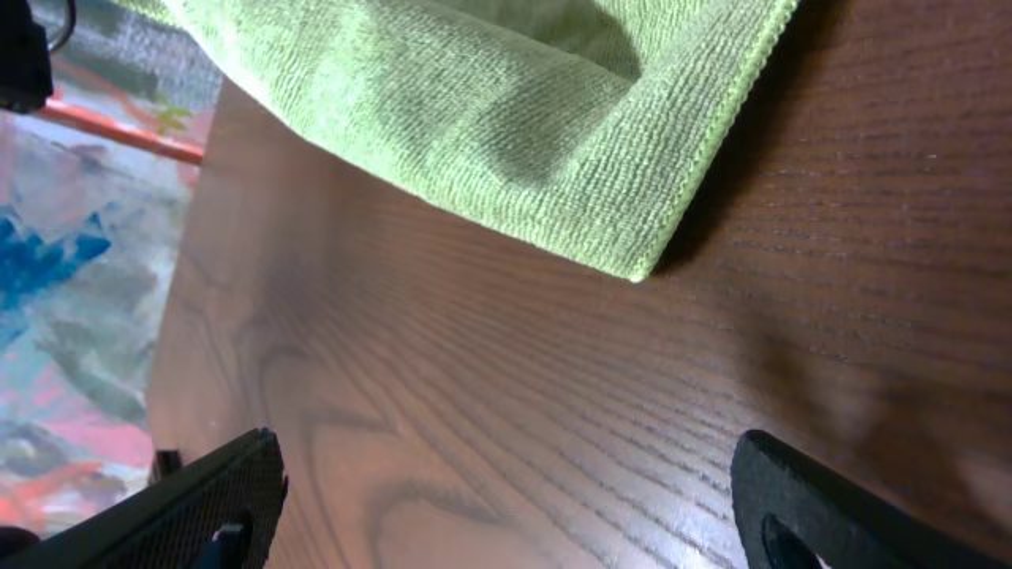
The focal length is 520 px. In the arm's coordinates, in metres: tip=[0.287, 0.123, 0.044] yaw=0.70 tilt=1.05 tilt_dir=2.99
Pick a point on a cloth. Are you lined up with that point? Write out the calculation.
Cloth: at (539, 109)
Spot straight below the gripper: (670, 461)
Offset right in the picture ≈ -0.012 m
Offset up in the picture ≈ 0.095 m
Picture right, in the arm's axes = (cos(yaw), sin(yaw)) = (cos(0.70), sin(0.70)) = (0.765, 0.644)
Picture up, in the arm's axes = (-sin(yaw), cos(yaw)) = (-0.644, 0.765)
Move = offset right × picture right + offset up × picture up = -0.012 × (0.765, 0.644) + 0.095 × (-0.644, 0.765) = (-0.070, 0.065) m
New position = tip + move = (0.287, 0.123) + (-0.070, 0.065) = (0.217, 0.188) m
Length of the move = √((-0.070)² + 0.065²) = 0.096 m
Lined up (within 0.02 m)? 0.096 ≥ 0.02, so no
